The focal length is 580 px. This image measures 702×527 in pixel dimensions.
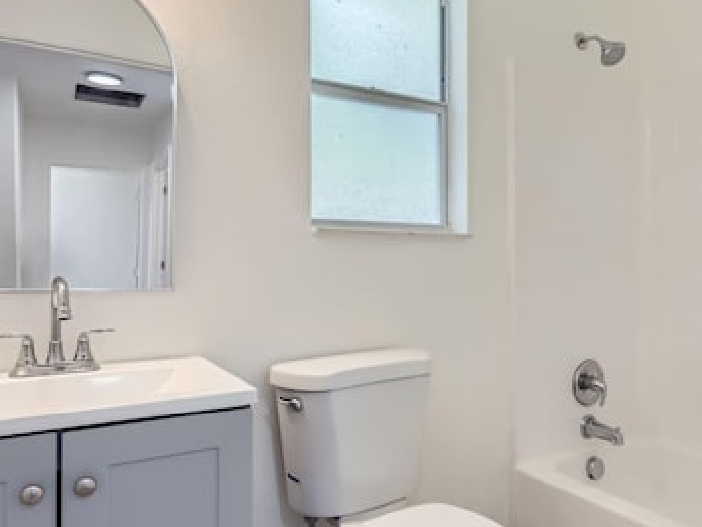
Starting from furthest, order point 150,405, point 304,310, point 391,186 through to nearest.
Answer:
1. point 391,186
2. point 304,310
3. point 150,405

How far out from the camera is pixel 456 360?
190cm

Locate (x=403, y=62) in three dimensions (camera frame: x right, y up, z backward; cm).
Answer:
(19, 69, -201)

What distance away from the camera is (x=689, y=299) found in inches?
82.4

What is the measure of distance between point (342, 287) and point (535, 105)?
39.0 inches

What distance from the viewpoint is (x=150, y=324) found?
1.50 m

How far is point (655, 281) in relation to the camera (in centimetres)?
222

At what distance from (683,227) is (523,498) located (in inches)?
47.0

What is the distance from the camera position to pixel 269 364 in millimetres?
1616

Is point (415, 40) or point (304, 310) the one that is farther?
point (415, 40)

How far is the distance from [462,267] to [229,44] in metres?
0.96

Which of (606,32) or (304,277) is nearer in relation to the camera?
(304,277)

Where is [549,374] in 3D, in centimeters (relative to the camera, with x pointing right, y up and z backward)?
(73, -40, -204)

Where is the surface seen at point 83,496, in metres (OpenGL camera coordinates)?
(-0.43, -0.38, -1.01)

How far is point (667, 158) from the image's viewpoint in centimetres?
218

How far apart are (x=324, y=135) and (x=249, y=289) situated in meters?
0.57

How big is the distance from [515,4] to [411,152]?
0.65 meters

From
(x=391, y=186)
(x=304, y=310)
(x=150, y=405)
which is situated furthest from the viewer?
(x=391, y=186)

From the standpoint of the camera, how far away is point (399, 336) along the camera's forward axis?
71.1 inches

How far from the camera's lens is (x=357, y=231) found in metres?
1.75

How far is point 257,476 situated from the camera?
5.28ft

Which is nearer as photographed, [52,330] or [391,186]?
[52,330]

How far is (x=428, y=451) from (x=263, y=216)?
91 centimetres
